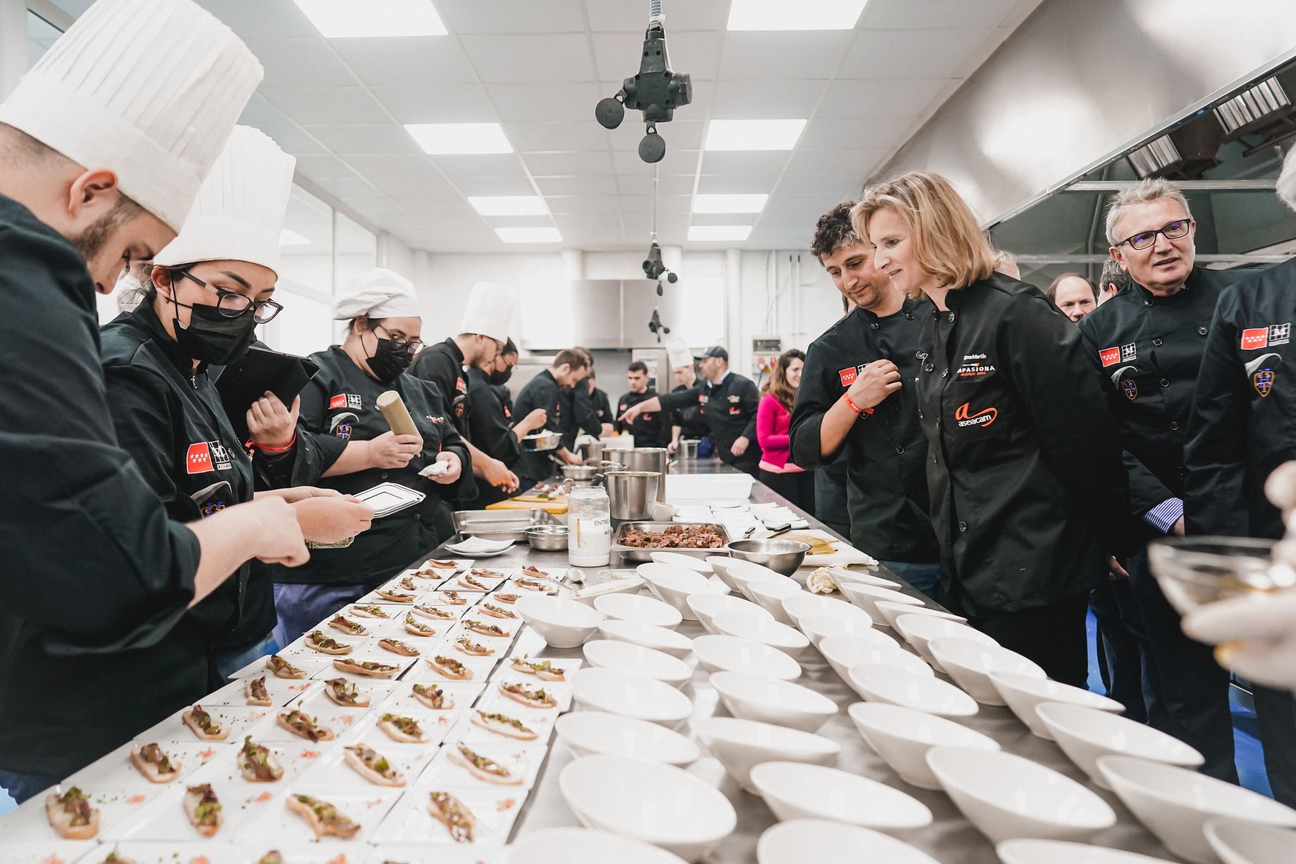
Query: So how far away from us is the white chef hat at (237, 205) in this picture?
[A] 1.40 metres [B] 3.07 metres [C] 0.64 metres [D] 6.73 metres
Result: A
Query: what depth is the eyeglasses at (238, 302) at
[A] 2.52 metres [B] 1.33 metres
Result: B
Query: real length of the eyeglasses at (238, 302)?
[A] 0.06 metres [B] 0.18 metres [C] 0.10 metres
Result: B
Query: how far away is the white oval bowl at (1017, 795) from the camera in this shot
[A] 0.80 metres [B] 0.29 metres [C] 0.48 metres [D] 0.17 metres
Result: A
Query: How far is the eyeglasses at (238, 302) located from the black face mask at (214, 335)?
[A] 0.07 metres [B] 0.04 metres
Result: A
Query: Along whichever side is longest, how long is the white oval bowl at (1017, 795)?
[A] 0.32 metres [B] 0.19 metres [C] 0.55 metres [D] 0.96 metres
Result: B
